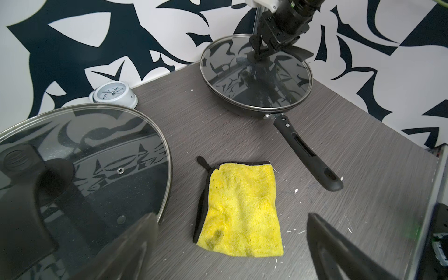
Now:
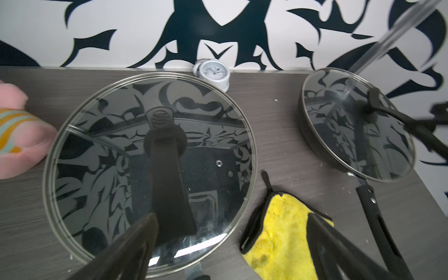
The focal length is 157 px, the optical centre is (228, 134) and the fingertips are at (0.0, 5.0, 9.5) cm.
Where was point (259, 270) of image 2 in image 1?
[218, 247]
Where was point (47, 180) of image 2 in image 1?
out of view
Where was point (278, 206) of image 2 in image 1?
[218, 179]
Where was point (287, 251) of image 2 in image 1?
[240, 213]
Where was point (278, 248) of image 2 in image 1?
[231, 216]
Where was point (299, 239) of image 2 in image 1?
[244, 195]
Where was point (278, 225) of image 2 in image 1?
[224, 196]
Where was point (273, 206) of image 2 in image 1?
[214, 182]
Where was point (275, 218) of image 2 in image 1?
[219, 191]
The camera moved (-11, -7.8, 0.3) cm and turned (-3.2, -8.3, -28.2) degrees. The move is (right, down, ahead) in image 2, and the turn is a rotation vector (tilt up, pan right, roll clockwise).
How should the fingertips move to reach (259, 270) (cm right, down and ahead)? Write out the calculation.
Same point in image 1: (218, 247)
Lens distortion: small
Without the rotation = (218, 247) rotated by (3.2, 8.3, 28.2) degrees = (193, 221)
Shift in x = 193 - 259 = -66 px
Pixels from centre = 193 - 228 = -35 px
Depth = (focal length * move right - pixels from centre * move ahead) / shift = (157 * (-11) - (-35) * 0.3) / (-66) = (-1727 - (-10.5)) / (-66) = -1716.5 / (-66) = 26.0 cm
Right of the camera: about 5.2 cm
Down from the camera: about 21.1 cm
From the fingertips = (right, down, depth) - fingertips = (5.2, 21.1, 26.0) - (0.0, 5.0, 9.5) = (5.2, 16.1, 16.5) cm
If I closed now, would that point be between the fingertips? no
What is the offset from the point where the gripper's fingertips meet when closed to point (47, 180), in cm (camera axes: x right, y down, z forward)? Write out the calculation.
Same point in image 1: out of view, so can't triangulate
Depth by eye: about 20.7 cm
Right of the camera: about -24.0 cm
Down from the camera: about 5.7 cm
From the fingertips = (right, down, depth) - fingertips = (-24.0, 5.7, 20.7) - (0.0, 5.0, 9.5) = (-24.0, 0.7, 11.2) cm
If I closed now, would that point be between the fingertips? no
